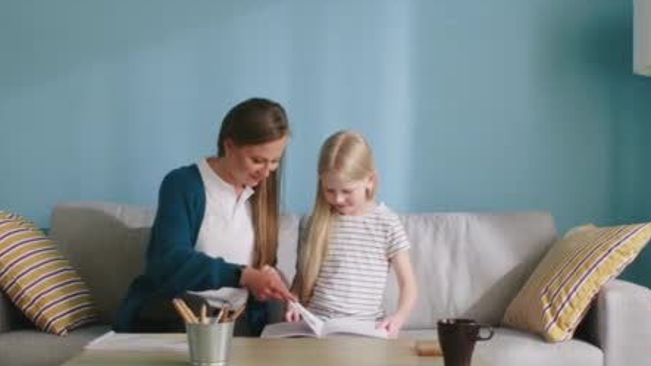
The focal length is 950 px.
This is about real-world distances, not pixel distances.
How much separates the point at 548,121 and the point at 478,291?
29.8 inches

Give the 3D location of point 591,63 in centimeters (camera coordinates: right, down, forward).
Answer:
(95, -43, 346)

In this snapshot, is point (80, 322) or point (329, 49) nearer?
point (80, 322)

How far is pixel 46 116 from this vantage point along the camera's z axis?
135 inches

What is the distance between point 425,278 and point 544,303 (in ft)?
1.65

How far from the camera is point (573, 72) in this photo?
3.46m

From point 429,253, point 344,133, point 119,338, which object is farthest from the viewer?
point 429,253

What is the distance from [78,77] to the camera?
3.44 meters

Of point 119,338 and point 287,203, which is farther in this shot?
point 287,203

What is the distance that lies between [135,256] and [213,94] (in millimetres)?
693

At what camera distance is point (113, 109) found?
11.3 feet

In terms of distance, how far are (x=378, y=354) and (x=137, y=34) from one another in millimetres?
1905

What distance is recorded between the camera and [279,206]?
2633 mm

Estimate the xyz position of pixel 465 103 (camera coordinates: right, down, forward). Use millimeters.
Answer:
(503, -286, 3468)

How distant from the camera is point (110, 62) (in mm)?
3439

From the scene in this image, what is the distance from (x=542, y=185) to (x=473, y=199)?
253 mm

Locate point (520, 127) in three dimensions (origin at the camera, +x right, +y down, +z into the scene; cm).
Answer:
(70, -20, 346)

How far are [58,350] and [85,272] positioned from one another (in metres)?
0.50

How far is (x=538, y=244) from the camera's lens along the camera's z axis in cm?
313

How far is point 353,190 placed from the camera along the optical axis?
2.58 meters

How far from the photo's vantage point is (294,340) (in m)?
2.13

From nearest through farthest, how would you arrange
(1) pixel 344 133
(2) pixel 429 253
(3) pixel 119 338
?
(3) pixel 119 338 < (1) pixel 344 133 < (2) pixel 429 253
